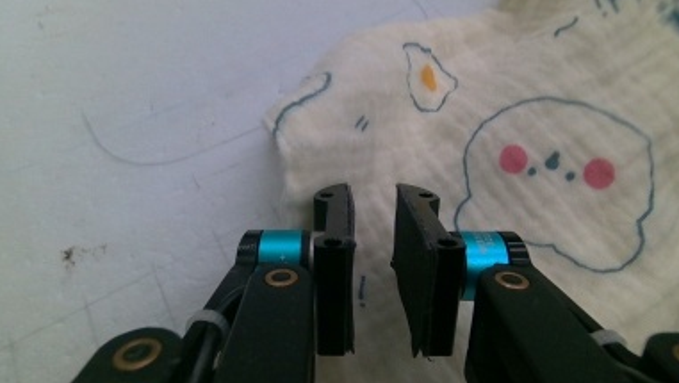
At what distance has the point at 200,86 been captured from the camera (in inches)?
5.80

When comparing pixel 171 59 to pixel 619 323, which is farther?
pixel 171 59

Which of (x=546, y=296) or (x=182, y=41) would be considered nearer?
(x=546, y=296)

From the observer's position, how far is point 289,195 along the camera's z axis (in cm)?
10.8

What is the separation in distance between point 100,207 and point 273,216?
58 millimetres

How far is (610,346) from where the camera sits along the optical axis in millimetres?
60

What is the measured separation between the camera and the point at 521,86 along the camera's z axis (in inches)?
5.78

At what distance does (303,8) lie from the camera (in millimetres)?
173

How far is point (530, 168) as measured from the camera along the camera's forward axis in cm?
12.0

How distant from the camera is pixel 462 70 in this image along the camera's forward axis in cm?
15.3

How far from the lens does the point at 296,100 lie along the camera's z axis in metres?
0.13

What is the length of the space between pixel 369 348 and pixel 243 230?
5.4 cm

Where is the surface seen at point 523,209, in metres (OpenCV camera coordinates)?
(0.052, 0.005, 0.110)

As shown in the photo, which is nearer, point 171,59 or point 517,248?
point 517,248

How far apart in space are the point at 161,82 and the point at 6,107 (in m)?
0.06

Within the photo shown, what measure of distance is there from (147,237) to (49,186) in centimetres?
4.0

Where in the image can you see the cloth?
[535, 120]

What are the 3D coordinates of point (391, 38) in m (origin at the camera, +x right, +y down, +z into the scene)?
(0.021, -0.062, 0.158)
